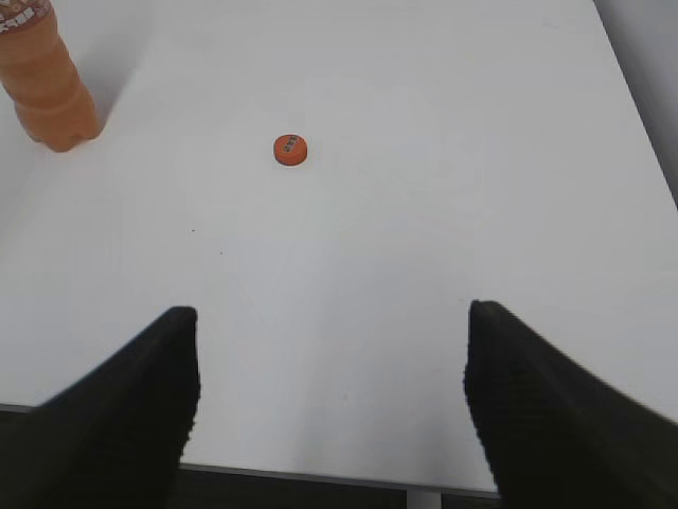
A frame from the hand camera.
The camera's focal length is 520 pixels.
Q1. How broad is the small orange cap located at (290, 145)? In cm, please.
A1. About 2.8 centimetres across.

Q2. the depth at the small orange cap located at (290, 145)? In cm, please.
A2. Roughly 45.0 centimetres.

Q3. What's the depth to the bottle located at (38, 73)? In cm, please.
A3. Its depth is about 40.5 centimetres.

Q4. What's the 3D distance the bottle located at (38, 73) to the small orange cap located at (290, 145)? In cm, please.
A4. Estimated: 20.1 centimetres.

